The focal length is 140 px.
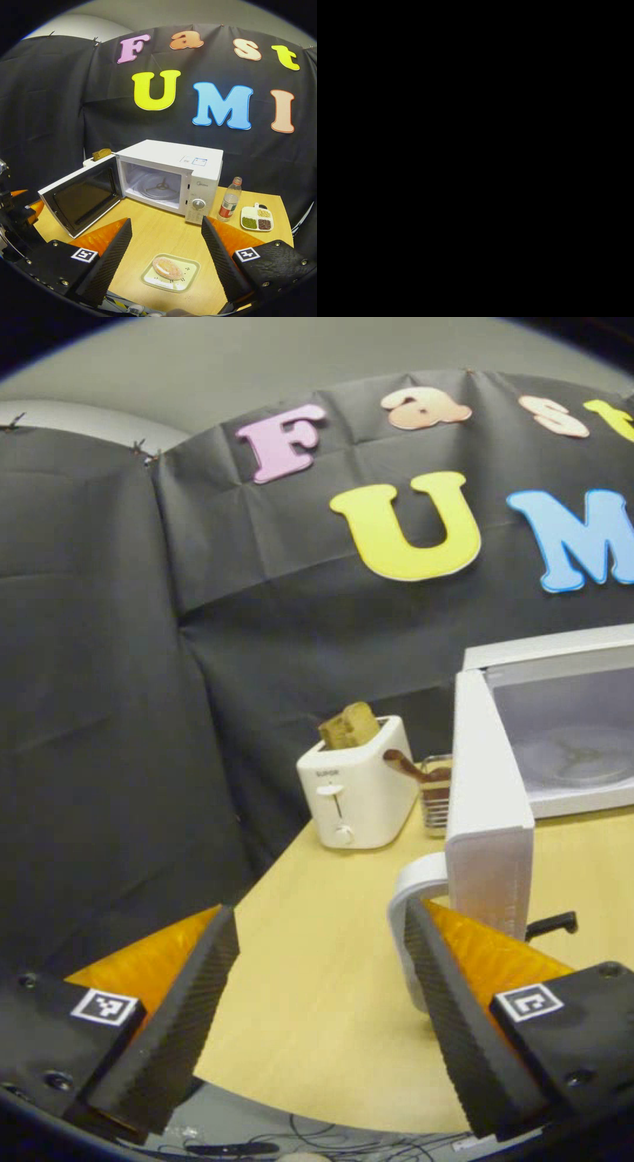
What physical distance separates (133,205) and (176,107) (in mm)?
675

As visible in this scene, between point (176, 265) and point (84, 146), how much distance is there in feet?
3.48

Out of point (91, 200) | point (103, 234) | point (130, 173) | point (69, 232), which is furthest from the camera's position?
point (130, 173)

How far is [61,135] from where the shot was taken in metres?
0.92

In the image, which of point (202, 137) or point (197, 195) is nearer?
point (197, 195)

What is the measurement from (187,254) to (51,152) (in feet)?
3.98

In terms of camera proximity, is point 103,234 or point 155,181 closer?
point 103,234

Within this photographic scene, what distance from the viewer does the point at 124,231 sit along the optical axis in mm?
116

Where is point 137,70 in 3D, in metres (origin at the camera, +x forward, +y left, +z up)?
(0.806, 0.161, 0.703)

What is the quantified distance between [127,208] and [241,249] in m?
0.57

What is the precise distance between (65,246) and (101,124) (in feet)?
3.40

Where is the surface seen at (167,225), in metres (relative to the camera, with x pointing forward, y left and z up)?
(0.478, -0.029, -0.289)

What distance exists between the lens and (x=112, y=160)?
549 mm

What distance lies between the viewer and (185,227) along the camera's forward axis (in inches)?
18.38

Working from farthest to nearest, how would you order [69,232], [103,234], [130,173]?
[130,173] > [69,232] > [103,234]

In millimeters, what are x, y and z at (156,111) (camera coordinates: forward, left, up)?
(875, 19, 346)

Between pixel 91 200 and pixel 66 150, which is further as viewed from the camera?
pixel 66 150

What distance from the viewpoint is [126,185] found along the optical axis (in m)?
0.62

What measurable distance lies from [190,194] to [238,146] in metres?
0.52

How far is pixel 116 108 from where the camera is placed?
92.1 cm

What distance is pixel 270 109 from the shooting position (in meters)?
0.58

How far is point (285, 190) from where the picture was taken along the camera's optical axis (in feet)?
2.07

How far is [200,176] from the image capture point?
398 millimetres
